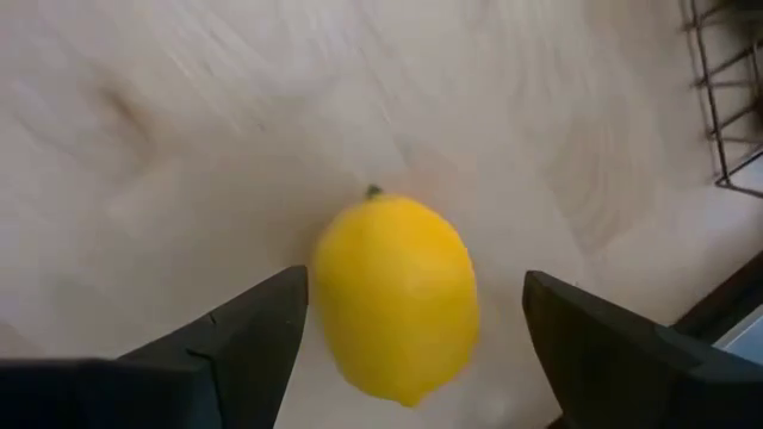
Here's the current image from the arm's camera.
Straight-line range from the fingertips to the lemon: 0.009 m.
